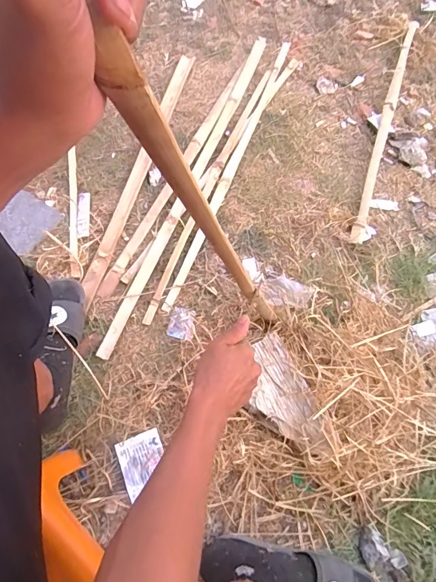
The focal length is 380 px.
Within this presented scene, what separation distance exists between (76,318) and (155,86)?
651 millimetres

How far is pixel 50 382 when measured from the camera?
549 mm

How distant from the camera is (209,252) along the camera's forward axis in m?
0.808

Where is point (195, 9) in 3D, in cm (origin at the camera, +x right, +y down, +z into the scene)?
(-6.6, -80.8, 109.8)

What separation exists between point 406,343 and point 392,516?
0.301 meters

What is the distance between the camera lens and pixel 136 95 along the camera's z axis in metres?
0.190

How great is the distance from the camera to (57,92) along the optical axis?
15.6cm

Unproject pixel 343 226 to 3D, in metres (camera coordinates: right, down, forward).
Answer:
(0.281, -0.144, 0.854)

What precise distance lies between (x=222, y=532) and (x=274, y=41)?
1.189 m

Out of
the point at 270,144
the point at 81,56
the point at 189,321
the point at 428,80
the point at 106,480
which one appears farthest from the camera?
the point at 428,80

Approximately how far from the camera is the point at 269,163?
0.903 meters

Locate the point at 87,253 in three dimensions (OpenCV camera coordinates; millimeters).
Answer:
(-260, -74, 758)

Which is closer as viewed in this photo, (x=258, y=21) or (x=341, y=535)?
(x=341, y=535)

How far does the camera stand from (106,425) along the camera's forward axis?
0.631 m

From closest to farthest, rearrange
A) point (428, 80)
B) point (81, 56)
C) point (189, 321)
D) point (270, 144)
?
point (81, 56), point (189, 321), point (270, 144), point (428, 80)

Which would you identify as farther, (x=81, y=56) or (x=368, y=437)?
(x=368, y=437)

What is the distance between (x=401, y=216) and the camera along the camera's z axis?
891 mm

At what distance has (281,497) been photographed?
2.047 feet

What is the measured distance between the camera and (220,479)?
2.056ft

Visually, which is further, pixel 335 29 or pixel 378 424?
pixel 335 29

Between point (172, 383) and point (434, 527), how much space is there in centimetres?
48.8

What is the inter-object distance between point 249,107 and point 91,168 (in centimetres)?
41.9

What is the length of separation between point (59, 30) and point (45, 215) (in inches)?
29.66
